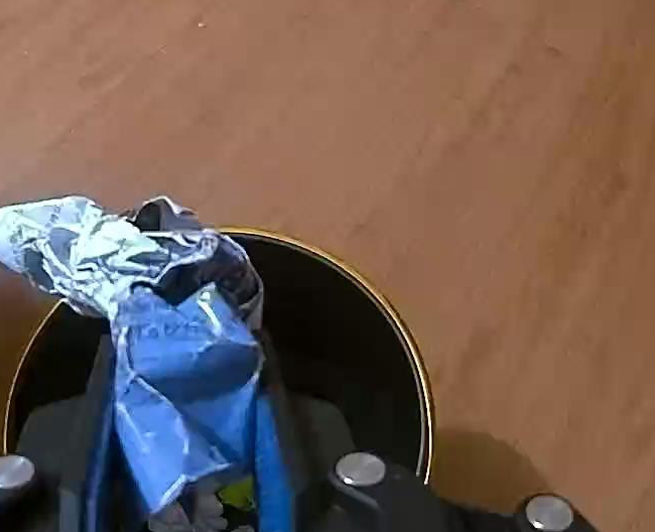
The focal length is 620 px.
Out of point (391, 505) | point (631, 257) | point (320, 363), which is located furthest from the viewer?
point (631, 257)

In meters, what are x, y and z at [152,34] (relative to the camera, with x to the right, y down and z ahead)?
(-0.239, -0.326, 0.801)

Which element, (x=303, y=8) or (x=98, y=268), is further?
(x=303, y=8)

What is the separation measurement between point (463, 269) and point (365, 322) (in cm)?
31.5

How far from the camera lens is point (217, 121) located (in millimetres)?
737

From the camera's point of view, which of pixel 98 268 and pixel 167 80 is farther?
pixel 167 80

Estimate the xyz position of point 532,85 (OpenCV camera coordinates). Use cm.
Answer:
(29.3, -23.8, 79.9)

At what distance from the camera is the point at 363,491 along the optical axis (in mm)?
81

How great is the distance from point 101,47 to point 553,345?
0.702 m

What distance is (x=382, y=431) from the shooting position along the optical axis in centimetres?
40.7

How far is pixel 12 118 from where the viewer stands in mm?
723

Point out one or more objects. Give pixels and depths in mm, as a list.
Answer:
- bin (385,343): 373 mm

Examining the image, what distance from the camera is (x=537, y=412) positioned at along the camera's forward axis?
607mm

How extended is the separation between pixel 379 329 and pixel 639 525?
43.6 centimetres

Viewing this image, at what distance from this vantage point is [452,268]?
67.1 cm

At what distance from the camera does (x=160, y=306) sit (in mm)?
110

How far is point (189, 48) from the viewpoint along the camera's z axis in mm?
791

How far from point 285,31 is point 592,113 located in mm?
446
